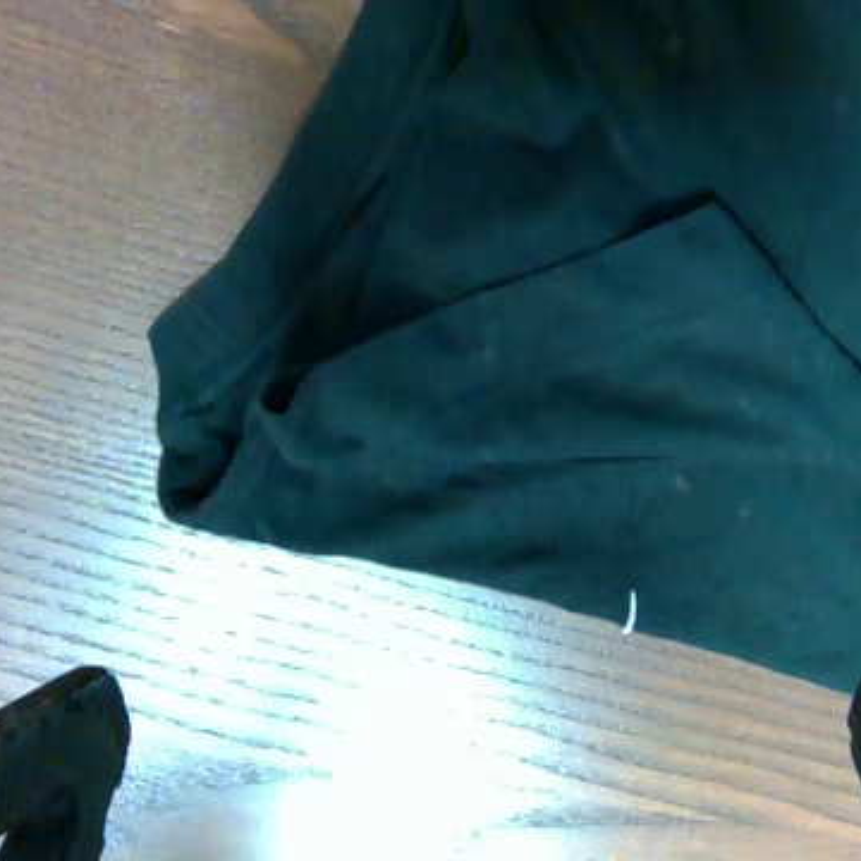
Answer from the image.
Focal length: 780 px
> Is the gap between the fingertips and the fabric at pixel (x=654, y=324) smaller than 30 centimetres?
Yes.
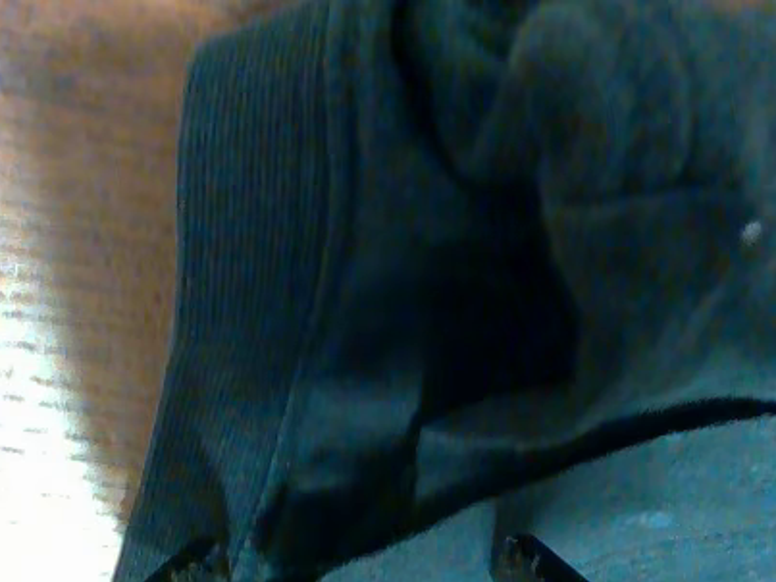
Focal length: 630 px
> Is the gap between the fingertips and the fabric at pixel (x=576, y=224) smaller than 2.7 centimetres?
No.
